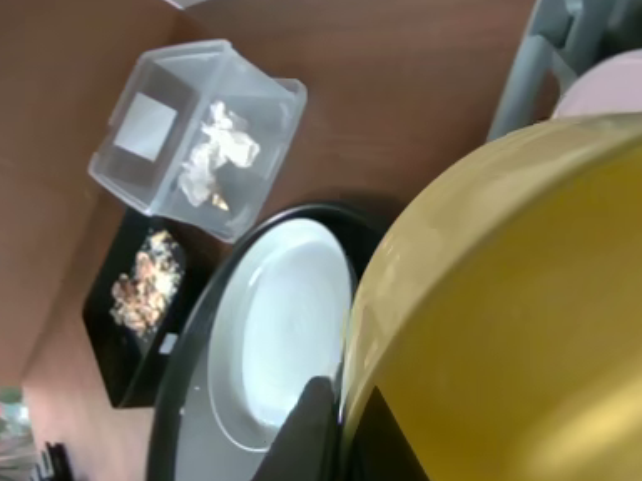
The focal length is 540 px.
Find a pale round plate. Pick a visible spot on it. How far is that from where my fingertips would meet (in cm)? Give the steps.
Where the fingertips would meet: at (340, 406), depth: about 9.5 cm
Pale round plate: at (288, 294), depth: about 47.0 cm
Forward = object depth - fingertip depth = 47.0 - 9.5 = 37.5 cm
Right of the fingertips: about -4.6 cm
Down from the fingertips: about 4.1 cm
Distance = sqrt(forward^2 + right^2 + down^2) = sqrt(37.5^2 + (-4.6)^2 + 4.1^2) = 38.0 cm
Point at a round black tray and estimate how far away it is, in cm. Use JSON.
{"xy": [358, 231], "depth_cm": 41.6}
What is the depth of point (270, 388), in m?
0.444
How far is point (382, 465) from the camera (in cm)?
6.4
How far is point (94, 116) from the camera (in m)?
1.042
